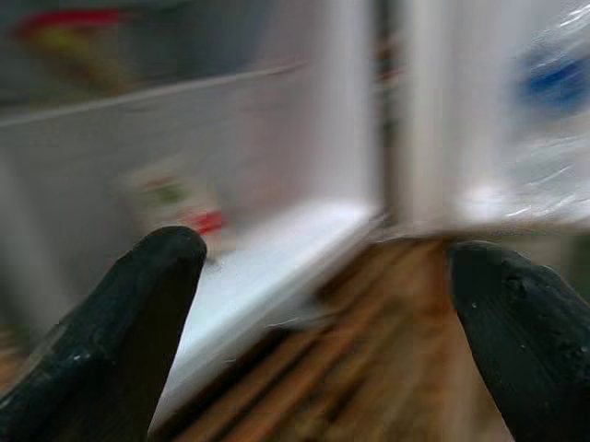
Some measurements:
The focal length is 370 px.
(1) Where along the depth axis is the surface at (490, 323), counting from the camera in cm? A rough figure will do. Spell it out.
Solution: eight centimetres
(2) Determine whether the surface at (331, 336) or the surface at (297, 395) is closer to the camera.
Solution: the surface at (297, 395)
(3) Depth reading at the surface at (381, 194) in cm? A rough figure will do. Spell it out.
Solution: forty-six centimetres
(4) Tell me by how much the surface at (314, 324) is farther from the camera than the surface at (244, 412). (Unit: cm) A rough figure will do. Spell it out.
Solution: nine centimetres
